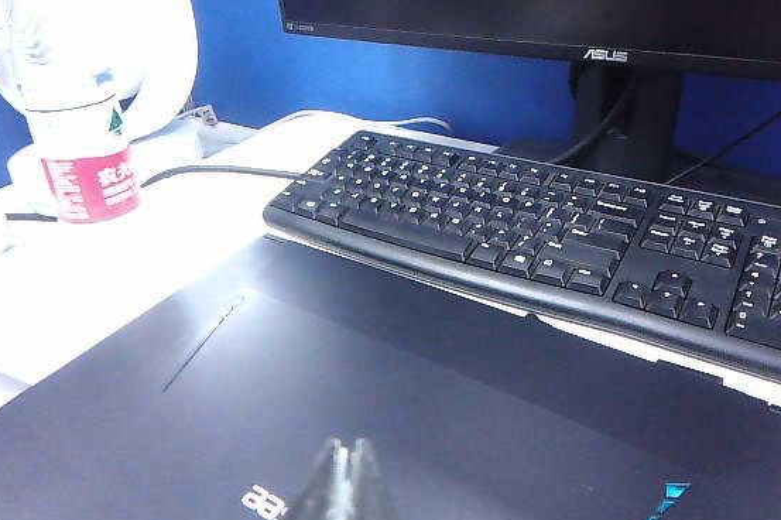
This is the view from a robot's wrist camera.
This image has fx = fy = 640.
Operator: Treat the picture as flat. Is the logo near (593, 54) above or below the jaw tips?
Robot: The logo near (593, 54) appears above the jaw tips in the picture.
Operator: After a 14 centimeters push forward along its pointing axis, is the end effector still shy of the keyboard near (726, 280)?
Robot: Yes
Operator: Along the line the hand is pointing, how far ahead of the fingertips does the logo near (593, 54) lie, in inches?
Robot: Approx. 14.8 inches.
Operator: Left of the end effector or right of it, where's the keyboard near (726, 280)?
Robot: Should be right.
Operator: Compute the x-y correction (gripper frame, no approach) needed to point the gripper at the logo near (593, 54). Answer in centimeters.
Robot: The alignment correction needed for the logo near (593, 54) in the end effector's frame is 13.2 centimeters right and 6.6 centimeters down.
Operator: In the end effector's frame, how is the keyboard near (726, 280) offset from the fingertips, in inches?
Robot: Move the gripper 8.0 inches right, 6.7 inches down and 10.1 inches forward.
